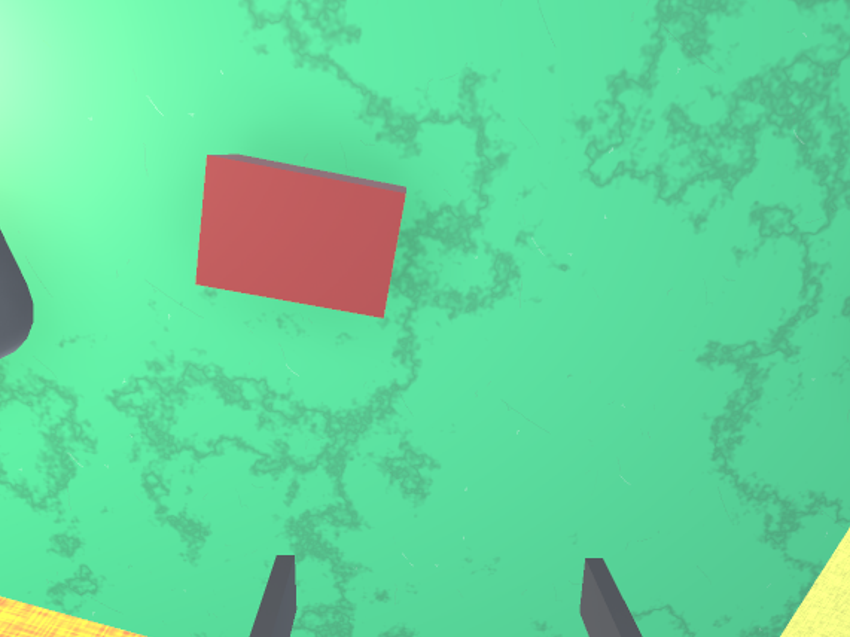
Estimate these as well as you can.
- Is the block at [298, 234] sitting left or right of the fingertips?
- left
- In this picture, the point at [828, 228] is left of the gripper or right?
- right
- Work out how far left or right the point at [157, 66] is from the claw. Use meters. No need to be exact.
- left: 0.11 meters
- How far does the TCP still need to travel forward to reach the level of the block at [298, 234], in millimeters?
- 106 millimeters
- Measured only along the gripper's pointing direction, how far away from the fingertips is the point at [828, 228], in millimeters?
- 151 millimeters
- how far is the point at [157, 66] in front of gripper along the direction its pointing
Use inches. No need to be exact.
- 6 inches
